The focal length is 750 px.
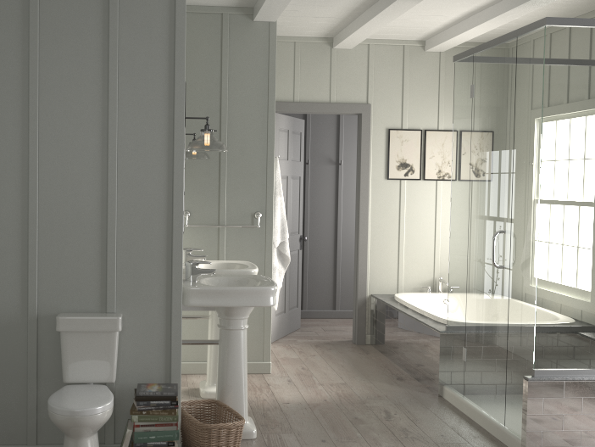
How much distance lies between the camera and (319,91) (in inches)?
267

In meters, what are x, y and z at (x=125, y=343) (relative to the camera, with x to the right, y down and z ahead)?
(-0.90, 0.63, 3.85)

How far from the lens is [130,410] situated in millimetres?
3700

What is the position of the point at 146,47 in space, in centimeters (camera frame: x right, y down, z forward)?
(-77, -91, 378)

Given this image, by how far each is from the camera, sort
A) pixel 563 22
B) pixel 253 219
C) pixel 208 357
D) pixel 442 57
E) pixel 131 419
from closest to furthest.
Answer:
pixel 131 419 < pixel 563 22 < pixel 208 357 < pixel 253 219 < pixel 442 57

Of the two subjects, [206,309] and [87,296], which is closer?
[87,296]

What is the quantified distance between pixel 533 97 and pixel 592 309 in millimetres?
1177

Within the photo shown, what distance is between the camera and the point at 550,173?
13.5 ft

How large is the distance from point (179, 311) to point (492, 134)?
86.6 inches

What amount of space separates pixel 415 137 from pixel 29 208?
162 inches

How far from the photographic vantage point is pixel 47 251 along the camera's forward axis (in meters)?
3.75

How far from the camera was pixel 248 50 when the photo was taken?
222 inches

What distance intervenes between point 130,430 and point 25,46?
6.58 feet

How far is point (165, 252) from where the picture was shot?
152 inches

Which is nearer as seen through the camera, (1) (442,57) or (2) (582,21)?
(2) (582,21)

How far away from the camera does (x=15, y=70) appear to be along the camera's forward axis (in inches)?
144

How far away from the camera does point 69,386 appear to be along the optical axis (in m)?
3.67

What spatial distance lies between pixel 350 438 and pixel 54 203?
7.08 ft

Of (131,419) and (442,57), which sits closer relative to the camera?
(131,419)

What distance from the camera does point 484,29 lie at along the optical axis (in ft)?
19.6

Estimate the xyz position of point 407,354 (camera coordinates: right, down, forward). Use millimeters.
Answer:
(850, 1021, 6003)

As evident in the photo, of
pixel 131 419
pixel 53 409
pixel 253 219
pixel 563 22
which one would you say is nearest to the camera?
pixel 53 409

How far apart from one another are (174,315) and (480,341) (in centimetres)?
203
